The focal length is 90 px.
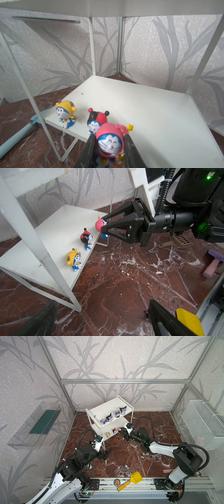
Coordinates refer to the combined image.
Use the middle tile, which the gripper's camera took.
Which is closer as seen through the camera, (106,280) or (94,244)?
(94,244)

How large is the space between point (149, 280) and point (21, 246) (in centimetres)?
43.8

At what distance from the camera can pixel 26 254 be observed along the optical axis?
0.704ft

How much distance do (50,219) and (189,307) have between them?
1.826 feet

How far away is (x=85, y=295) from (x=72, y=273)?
0.534 ft

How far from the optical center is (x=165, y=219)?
0.209 meters

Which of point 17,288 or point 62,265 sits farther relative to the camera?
point 17,288

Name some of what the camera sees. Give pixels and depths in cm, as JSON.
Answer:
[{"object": "yellow toy", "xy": [73, 260], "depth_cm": 17.9}, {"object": "red-and-black toy", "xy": [86, 238], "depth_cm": 21.6}]

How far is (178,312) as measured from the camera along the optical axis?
33.1 centimetres

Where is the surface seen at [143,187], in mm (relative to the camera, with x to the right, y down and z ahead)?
(52, -102, 165)

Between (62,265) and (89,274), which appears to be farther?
(89,274)

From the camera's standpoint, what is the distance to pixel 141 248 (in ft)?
1.616

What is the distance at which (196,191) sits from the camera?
17.9cm

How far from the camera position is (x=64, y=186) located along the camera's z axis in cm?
50.4

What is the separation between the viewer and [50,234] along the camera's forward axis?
0.868 feet

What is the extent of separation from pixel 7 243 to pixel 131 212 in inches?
23.89

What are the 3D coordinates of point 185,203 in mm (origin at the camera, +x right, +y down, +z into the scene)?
(141, -88, 197)

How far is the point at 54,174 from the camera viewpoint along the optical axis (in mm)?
82
